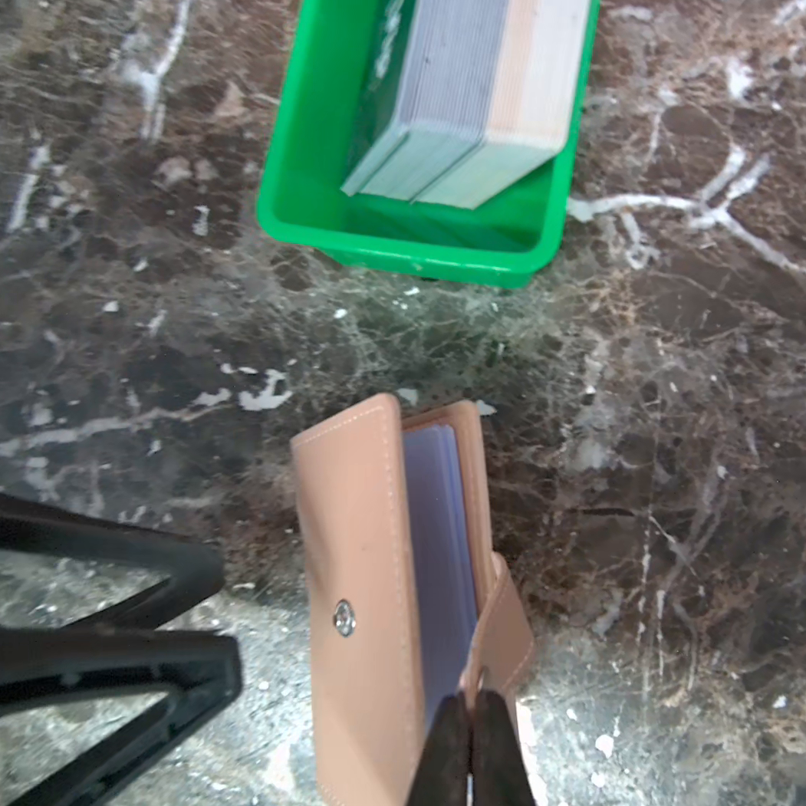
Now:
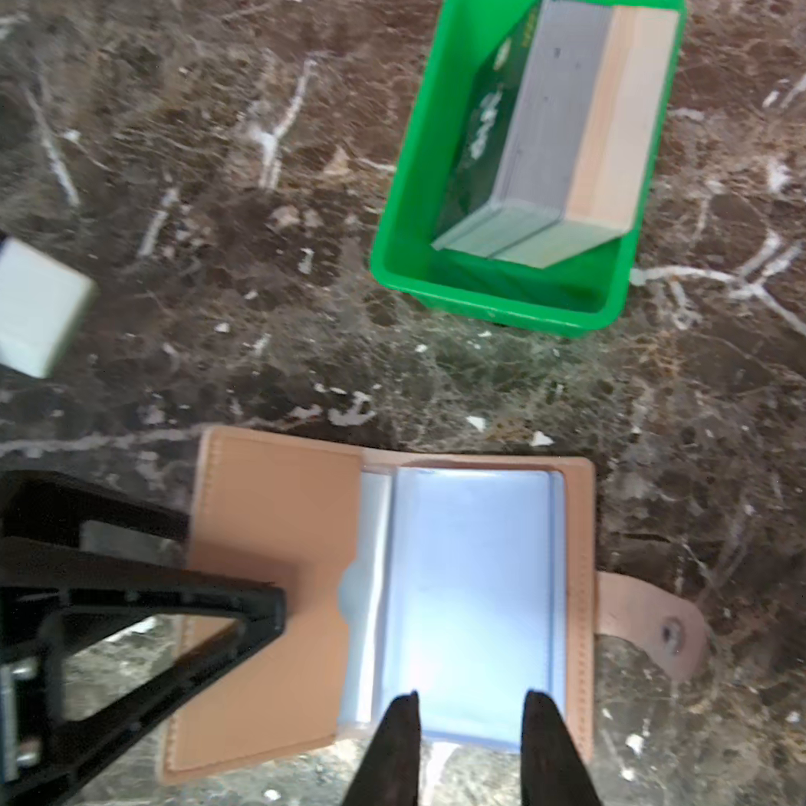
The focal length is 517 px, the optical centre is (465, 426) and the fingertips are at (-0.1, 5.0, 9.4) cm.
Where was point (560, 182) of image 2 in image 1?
[478, 94]
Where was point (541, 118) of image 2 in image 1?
[450, 16]
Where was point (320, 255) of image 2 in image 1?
[218, 213]
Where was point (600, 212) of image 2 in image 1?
[526, 127]
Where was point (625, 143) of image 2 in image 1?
[553, 37]
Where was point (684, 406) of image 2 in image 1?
[643, 357]
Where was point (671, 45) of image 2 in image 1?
out of view
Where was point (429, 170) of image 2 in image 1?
[328, 97]
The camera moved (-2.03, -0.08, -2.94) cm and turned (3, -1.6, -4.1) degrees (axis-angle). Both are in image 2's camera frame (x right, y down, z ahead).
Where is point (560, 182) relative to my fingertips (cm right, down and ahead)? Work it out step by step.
Match in image 1: (478, 94)
Lens distortion: small
With the camera's turn undone = (478, 94) rotated by (-3, 1.6, 4.1) degrees = (514, 133)
Shift in y = 133 - 182 = -49 px
Pixels from centre = 133 - 426 = -293 px
Depth = (focal length · move down - pixels from centre · move ahead) / shift = (517 · (-0.08) - (-293) · (-2.94)) / (-49) = (-41.36 - 861.42) / (-49) = -902.78 / (-49) = 18.4 cm
Right of the camera ≈ 3.4 cm
Down from the camera ≈ -8.1 cm
From the fingertips = (right, down, depth) - fingertips = (3.4, -8.1, 18.4) - (-0.1, 5.0, 9.4) = (3.5, -13.1, 9.0) cm
If I closed now, would that point be between the fingertips? no
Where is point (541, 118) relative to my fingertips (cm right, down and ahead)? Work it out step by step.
Match in image 1: (450, 16)
Lens distortion: small
With the camera's turn undone = (450, 16) rotated by (-3, 1.6, 4.1) degrees = (492, 59)
Shift in y = 59 - 118 = -59 px
Pixels from centre = 59 - 426 = -367 px
Depth = (focal length · move down - pixels from centre · move ahead) / shift = (517 · (-0.08) - (-367) · (-2.94)) / (-59) = (-41.36 - 1078.98) / (-59) = -1120.34 / (-59) = 19.0 cm
Right of the camera ≈ 2.8 cm
Down from the camera ≈ -10.6 cm
From the fingertips = (right, down, depth) - fingertips = (2.8, -10.6, 19.0) - (-0.1, 5.0, 9.4) = (2.9, -15.6, 9.6) cm
If I closed now, would that point be between the fingertips? no
